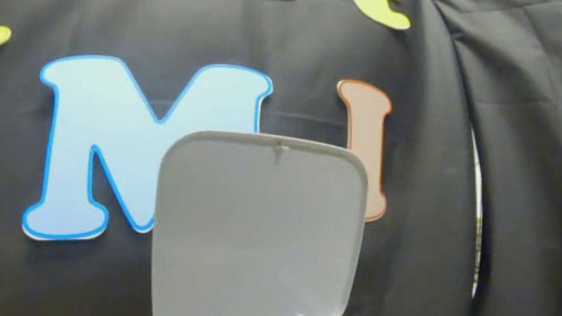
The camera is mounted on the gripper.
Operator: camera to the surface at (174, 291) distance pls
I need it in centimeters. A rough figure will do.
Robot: Roughly 28 cm from the viewpoint.
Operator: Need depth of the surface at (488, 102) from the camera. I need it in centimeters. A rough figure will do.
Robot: Its depth is about 97 cm.
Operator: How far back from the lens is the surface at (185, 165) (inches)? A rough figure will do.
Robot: About 12 in from the camera.
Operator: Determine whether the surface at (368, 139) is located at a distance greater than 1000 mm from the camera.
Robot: No
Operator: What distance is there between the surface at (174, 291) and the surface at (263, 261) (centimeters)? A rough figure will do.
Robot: The distance is about 9 cm.
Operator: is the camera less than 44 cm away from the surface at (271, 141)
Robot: Yes
